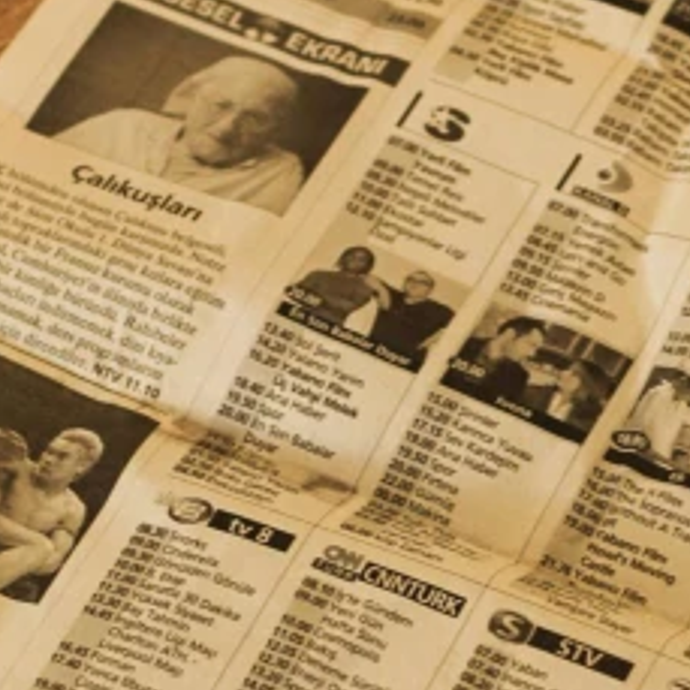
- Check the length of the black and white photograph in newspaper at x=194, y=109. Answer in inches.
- 2.4 inches
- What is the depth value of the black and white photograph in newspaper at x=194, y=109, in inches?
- 35.0 inches
